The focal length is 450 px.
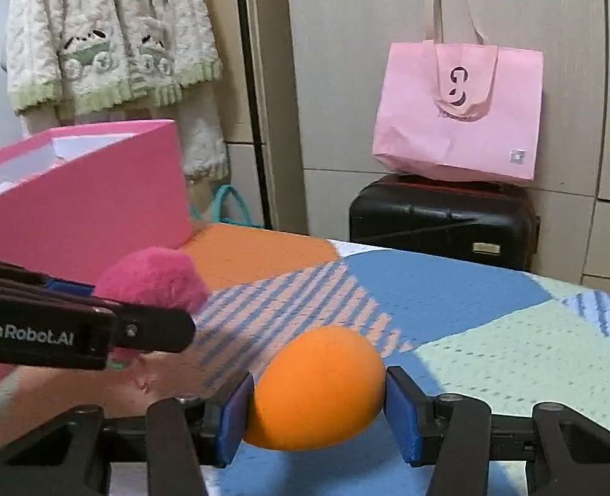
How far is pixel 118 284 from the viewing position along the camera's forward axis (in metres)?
0.182

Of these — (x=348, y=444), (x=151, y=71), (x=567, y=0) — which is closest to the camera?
(x=348, y=444)

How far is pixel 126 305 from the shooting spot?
0.154 m

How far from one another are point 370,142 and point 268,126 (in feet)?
1.240

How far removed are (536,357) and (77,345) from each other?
0.752 ft

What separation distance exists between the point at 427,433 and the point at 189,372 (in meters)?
0.179

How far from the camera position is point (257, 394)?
0.130 m

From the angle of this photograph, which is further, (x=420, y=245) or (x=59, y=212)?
(x=420, y=245)

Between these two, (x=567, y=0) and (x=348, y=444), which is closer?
(x=348, y=444)

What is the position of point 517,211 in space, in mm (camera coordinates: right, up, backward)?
(383, 70, -763)

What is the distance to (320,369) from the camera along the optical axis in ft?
0.421

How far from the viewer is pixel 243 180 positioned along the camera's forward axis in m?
1.378

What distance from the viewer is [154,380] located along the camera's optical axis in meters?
0.241

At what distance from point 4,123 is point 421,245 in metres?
1.412

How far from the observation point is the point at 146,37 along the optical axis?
1.020m

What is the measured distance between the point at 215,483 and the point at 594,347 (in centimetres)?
22.5

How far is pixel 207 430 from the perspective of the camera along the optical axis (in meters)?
0.097

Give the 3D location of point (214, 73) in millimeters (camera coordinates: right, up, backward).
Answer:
(-237, 457, -1121)

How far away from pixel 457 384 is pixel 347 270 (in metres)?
0.139

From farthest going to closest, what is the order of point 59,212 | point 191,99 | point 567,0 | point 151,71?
point 191,99, point 151,71, point 567,0, point 59,212

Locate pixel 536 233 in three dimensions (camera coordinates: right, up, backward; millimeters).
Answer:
(467, 34, -842)

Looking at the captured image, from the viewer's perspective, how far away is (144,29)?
3.312ft

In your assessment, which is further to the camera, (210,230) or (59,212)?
(210,230)
